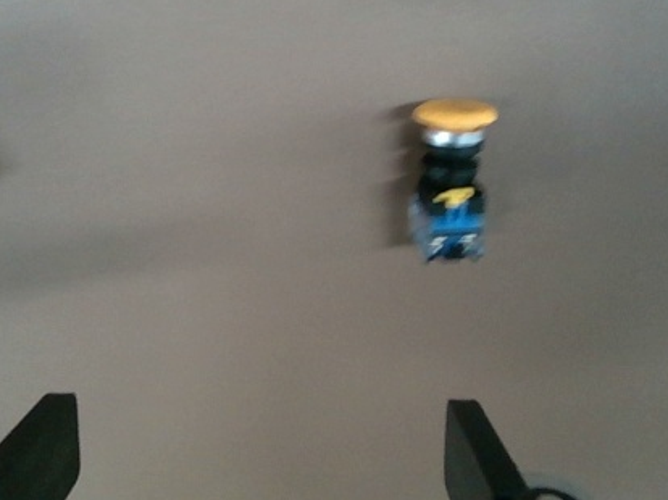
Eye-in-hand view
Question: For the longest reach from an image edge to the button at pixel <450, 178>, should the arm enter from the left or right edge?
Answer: Left.

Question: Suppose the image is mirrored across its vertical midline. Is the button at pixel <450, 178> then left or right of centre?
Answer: Left.

